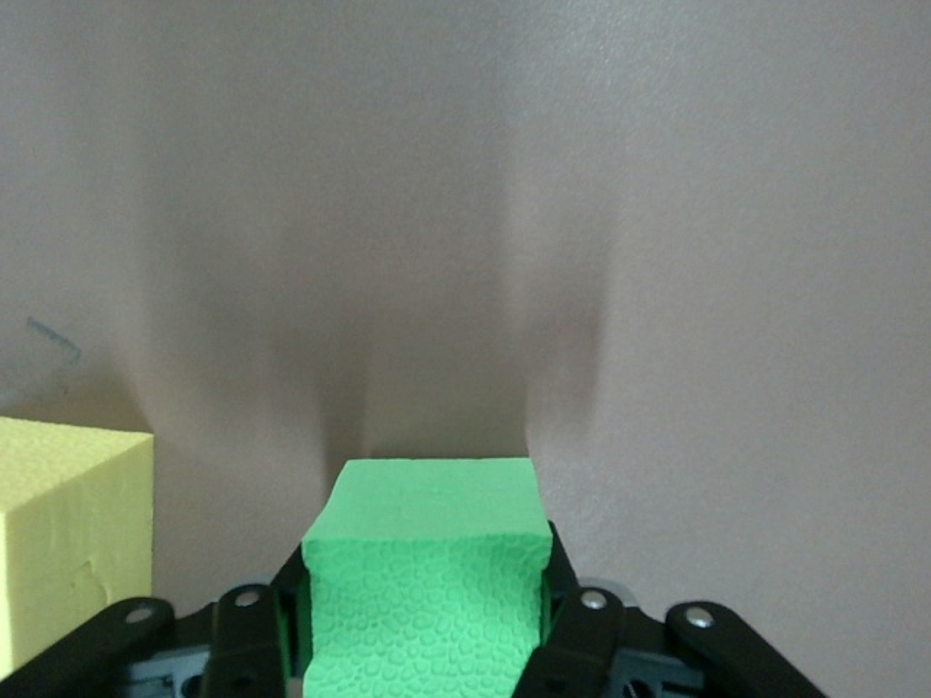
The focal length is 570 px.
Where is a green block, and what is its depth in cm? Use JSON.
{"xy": [426, 575], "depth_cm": 13.1}
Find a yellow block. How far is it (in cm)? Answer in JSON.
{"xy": [66, 540], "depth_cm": 15.2}
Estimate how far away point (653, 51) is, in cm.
16.6
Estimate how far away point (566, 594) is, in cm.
12.0
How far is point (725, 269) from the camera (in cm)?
17.6
